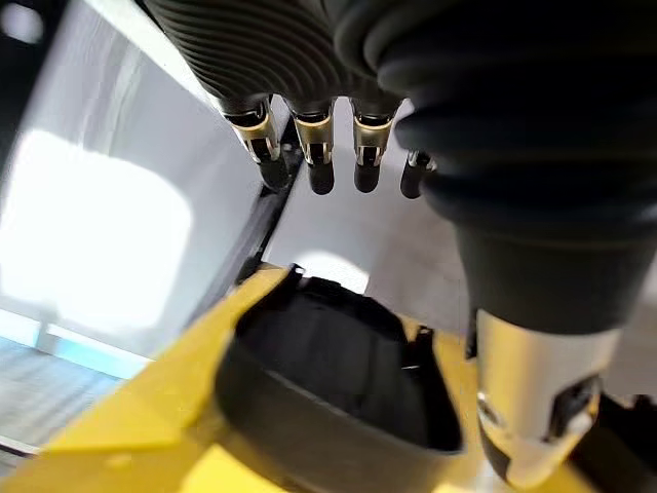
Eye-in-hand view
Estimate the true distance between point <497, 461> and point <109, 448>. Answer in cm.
13.4 centimeters
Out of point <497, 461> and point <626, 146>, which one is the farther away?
Point <497, 461>
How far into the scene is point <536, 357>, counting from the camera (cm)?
6.1 centimeters
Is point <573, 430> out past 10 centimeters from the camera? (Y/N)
N
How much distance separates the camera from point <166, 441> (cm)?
13.4 centimeters
